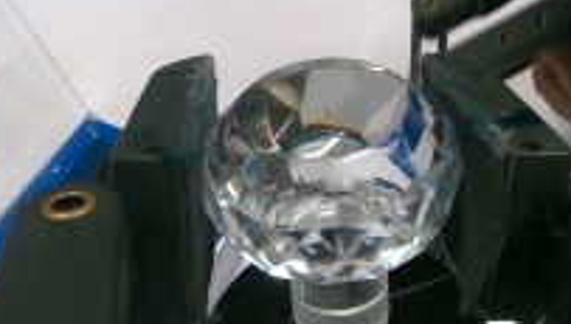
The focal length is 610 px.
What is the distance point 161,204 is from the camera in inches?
3.20

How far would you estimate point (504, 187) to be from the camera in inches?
3.14

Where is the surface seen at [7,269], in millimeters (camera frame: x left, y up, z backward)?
(30, -12, -67)

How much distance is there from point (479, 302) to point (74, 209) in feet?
0.192

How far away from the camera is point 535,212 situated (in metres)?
0.081

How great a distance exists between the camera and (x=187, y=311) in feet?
0.287

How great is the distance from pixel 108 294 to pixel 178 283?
23mm

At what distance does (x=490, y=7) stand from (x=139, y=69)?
0.206 metres

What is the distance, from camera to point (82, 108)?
0.990 feet

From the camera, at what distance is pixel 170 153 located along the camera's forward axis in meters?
0.080

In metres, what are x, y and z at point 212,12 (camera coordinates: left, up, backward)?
(0.043, 0.088, -0.359)

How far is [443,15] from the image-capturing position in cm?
16.7

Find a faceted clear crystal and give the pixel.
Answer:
[330,153]

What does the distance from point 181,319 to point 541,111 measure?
27.7 cm

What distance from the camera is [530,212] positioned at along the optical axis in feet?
0.266
